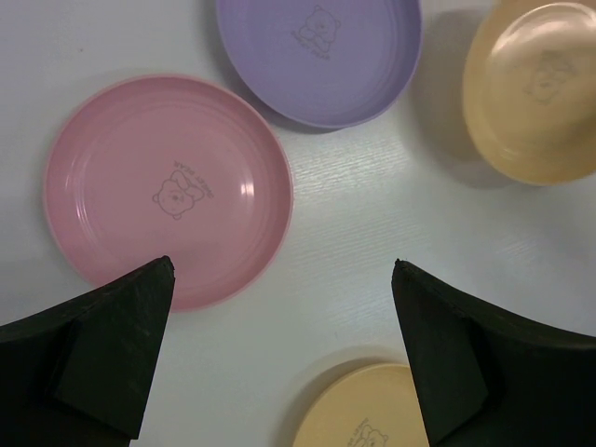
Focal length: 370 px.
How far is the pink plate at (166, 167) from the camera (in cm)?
29.5
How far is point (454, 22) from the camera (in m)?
0.393
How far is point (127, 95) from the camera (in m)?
0.296
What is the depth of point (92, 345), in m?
0.088
